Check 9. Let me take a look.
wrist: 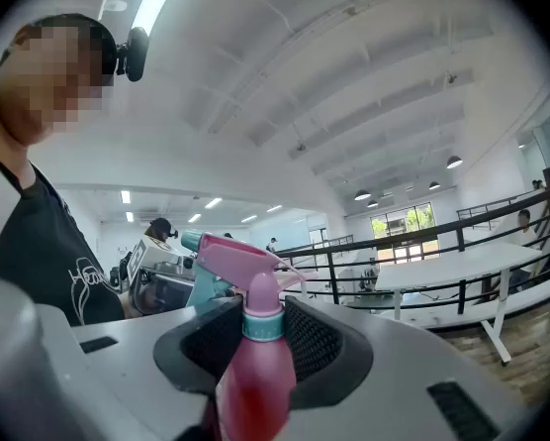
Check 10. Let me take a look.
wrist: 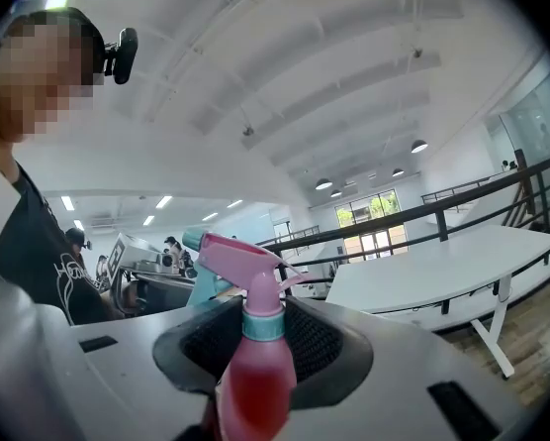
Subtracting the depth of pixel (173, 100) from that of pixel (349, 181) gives 5.41 m.
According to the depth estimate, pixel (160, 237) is 6.53 m from the camera.
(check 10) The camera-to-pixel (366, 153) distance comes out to 5.91 m.
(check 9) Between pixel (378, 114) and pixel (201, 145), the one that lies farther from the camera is pixel (378, 114).
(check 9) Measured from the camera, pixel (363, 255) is 8.52 m away.
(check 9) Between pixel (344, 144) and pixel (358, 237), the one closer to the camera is pixel (344, 144).
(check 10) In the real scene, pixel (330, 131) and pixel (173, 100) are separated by 4.63 m, point to point.
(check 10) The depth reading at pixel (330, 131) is 4.59 m.
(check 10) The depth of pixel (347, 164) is 6.66 m.
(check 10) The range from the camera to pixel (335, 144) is 5.24 m.
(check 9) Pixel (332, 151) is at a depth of 4.99 m.
